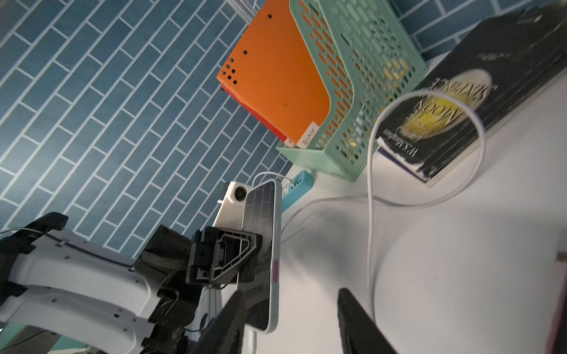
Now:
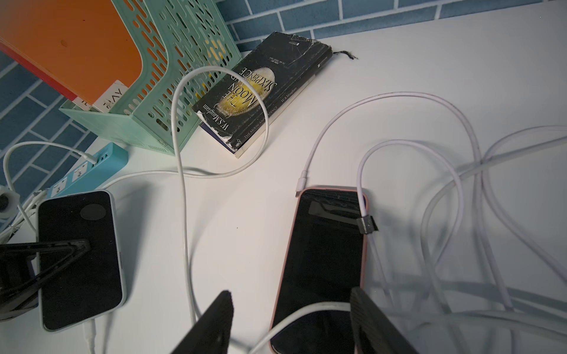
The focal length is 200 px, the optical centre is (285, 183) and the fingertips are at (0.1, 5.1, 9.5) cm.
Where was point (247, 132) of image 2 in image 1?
[447, 156]
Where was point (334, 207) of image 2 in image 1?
out of view
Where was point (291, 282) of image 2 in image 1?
out of view
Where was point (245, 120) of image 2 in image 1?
[443, 143]
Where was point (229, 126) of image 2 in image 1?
[419, 151]
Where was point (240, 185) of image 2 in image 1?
[433, 219]
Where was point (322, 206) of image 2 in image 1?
out of view
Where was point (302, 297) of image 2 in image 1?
out of view
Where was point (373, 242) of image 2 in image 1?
out of view
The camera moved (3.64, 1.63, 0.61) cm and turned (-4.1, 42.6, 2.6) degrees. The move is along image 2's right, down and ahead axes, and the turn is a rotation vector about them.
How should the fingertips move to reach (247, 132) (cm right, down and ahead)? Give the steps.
In image 1: (447, 156)
Lens distortion: small
With the camera's turn undone = (447, 156) rotated by (4.1, -42.6, -2.6) degrees = (272, 146)
Parallax in x = 272 - 247 = 25 px
Pixels from centre = 272 - 285 = -13 px
Depth = (focal length × move right - pixels from centre × move ahead) / parallax = (200 × 3.64 - (-13) × 0.61) / 25 = (728 - (-7.93)) / 25 = 735.93 / 25 = 29.4 cm
Right of the camera ≈ -5.6 cm
Down from the camera ≈ -7.0 cm
Offset = (right, down, depth) - fingertips = (-5.6, -7.0, 29.4) - (0.1, 5.1, 9.5) = (-5.7, -12.1, 19.9) cm
Between the fingers? no
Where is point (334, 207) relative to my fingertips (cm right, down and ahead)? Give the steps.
In image 1: out of view, so can't triangulate
Depth ≈ 20.7 cm
Right of the camera ≈ 5.0 cm
Down from the camera ≈ 2.3 cm
Offset = (right, down, depth) - fingertips = (5.0, 2.3, 20.7) - (0.1, 5.1, 9.5) = (4.9, -2.8, 11.2) cm
Between the fingers? no
